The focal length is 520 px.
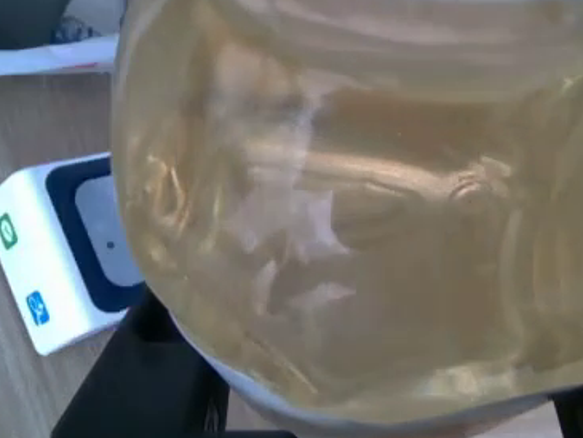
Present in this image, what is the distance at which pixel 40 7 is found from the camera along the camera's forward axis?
0.989 ft

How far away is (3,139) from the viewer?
334 mm

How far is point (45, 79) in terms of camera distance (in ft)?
1.20

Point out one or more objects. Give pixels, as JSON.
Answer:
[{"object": "jar", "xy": [427, 176]}]

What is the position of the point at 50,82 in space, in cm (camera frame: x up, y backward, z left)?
(9.4, -36.8, 16.5)

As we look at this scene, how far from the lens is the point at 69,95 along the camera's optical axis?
0.38m

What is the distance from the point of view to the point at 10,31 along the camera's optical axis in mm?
319

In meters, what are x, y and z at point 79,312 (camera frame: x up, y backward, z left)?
(-0.047, -0.273, 0.107)

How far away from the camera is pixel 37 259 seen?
279 millimetres

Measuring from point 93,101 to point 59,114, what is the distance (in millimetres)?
29

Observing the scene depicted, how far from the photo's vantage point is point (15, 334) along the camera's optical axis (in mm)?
301

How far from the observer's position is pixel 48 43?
32.9 centimetres
